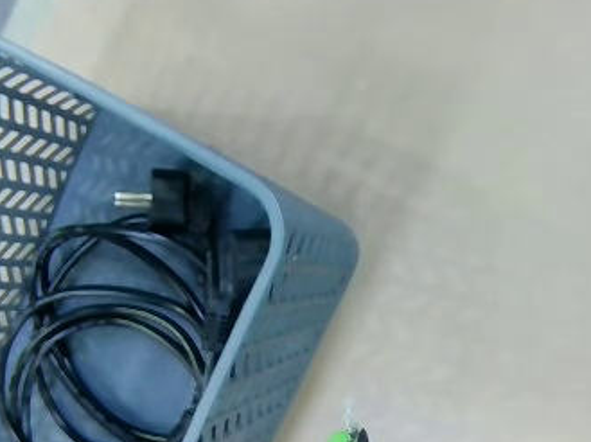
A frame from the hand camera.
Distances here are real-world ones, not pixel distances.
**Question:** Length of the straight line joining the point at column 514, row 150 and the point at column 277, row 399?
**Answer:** 177mm

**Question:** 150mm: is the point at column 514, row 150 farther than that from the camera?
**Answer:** Yes

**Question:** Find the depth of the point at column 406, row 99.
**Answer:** 345mm

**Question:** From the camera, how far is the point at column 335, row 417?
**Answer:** 350mm

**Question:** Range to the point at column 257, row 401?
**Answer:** 294mm

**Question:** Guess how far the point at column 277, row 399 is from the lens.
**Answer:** 323mm

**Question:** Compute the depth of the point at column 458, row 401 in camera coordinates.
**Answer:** 324mm

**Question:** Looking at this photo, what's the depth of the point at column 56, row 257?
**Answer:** 420mm

